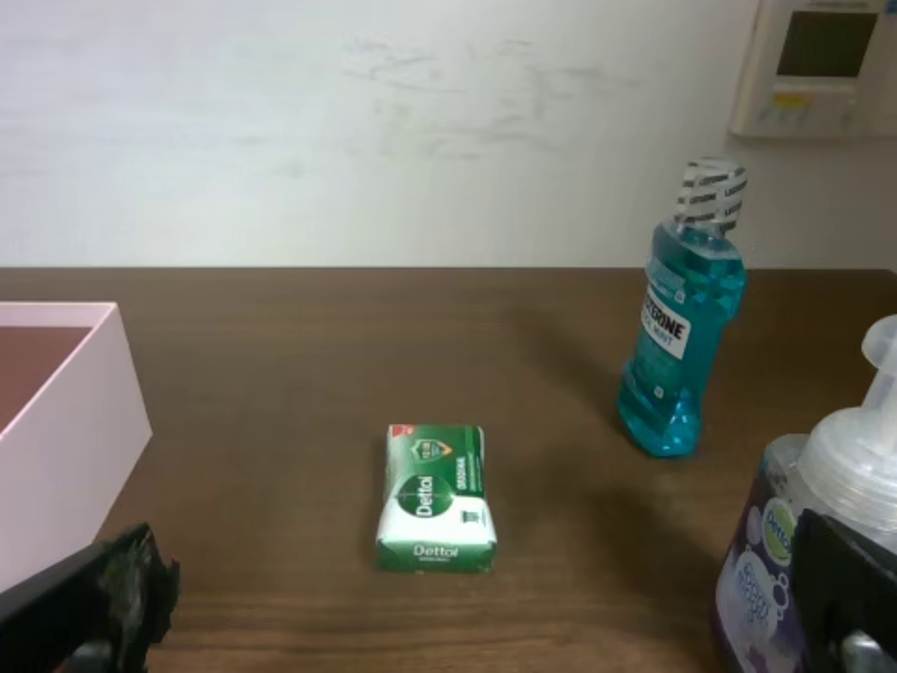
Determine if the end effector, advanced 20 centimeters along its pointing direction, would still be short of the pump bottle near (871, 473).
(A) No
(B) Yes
A
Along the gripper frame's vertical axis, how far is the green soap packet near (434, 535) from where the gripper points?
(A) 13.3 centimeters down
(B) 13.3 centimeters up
A
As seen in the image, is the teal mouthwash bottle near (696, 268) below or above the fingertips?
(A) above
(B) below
A
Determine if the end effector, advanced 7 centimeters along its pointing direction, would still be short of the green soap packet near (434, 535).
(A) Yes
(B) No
A
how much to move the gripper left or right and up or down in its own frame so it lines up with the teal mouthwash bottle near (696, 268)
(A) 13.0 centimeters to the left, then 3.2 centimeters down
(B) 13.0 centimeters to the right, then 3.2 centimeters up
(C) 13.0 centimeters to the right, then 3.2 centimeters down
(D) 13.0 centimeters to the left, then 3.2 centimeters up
C
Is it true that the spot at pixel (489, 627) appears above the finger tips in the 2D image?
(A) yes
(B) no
B
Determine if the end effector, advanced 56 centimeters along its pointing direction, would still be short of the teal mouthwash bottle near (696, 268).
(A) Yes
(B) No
B
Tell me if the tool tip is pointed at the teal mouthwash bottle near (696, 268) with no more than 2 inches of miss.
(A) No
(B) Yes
A
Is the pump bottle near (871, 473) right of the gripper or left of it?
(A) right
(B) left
A
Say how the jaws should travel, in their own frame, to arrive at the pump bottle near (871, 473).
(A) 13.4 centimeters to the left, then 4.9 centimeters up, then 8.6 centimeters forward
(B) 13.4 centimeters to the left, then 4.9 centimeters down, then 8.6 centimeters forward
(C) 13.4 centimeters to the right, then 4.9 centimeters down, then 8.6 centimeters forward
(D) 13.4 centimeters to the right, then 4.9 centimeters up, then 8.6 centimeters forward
C
